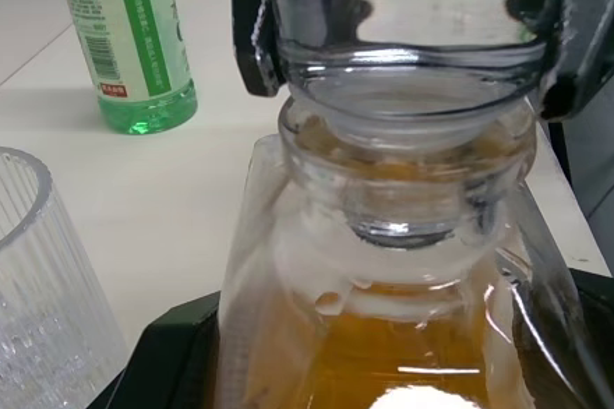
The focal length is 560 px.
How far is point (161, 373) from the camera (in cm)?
6.7
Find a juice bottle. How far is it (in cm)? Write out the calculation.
Position in the image: (124, 31)
Edge pixels: (75, 26), (176, 5)
Span in pixels = √((176 - 75)² + (26 - 5)²) = 103 px
Physical span ≈ 6.1 cm
Depth = focal length × physical span / span in pixels = 560 × 6.1 / 103 = 33.2 cm
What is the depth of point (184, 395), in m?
0.066
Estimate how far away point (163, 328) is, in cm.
7.4
